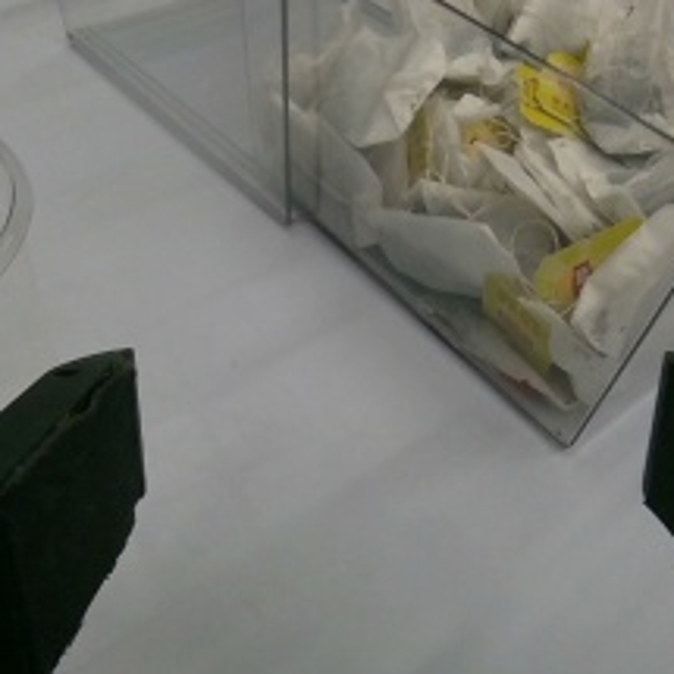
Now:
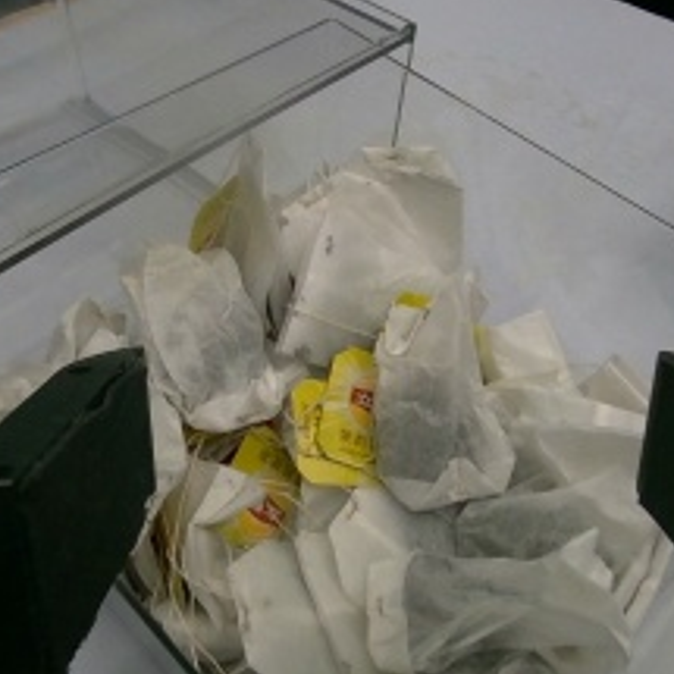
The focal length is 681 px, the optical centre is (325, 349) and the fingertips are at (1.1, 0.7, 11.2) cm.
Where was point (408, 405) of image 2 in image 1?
[615, 67]
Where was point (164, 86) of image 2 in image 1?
out of view
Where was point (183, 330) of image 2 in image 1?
[433, 21]
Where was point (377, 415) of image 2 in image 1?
[587, 76]
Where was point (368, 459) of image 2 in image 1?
[573, 118]
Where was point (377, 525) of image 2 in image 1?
[581, 157]
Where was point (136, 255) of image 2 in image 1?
out of view
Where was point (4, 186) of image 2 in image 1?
out of view
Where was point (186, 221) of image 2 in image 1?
out of view
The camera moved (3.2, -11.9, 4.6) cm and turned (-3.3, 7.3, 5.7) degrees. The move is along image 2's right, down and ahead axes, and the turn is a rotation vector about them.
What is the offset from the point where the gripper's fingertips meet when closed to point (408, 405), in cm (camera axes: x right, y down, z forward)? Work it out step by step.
In image 1: (615, 67)
Lens distortion: small
With the camera's turn undone = (615, 67) rotated by (3.3, -7.3, -5.7) degrees = (493, 10)
Parallax in y = 10 - 405 = -395 px
Pixels from centre = 10 - 349 = -339 px
Depth = (focal length × move down - pixels from centre × move ahead) / parallax = (681 × (-11.9) - (-339) × 4.6) / (-395) = (-8103.9 - (-1559.4)) / (-395) = -6544.5 / (-395) = 16.6 cm
Right of the camera = (x - centre x) × depth / focal length = (408 - 325) × 16.6 / 681 = 2.0 cm
Down from the camera = (y - centre y) × depth / focal length = (405 - 349) × 16.6 / 681 = 1.4 cm
Offset = (right, down, depth) - fingertips = (2.0, 1.4, 16.6) - (1.1, 0.7, 11.2) = (0.9, 0.7, 5.4) cm
Is that point where the fingertips would close? no
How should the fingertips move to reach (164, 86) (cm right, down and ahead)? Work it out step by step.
In image 1: out of view, so can't triangulate
Depth by eye ≈ 27.9 cm
Right of the camera ≈ -6.7 cm
Down from the camera ≈ -10.9 cm
Offset = (right, down, depth) - fingertips = (-6.7, -10.9, 27.9) - (1.1, 0.7, 11.2) = (-7.8, -11.6, 16.7) cm
Is that point where the fingertips would close? no
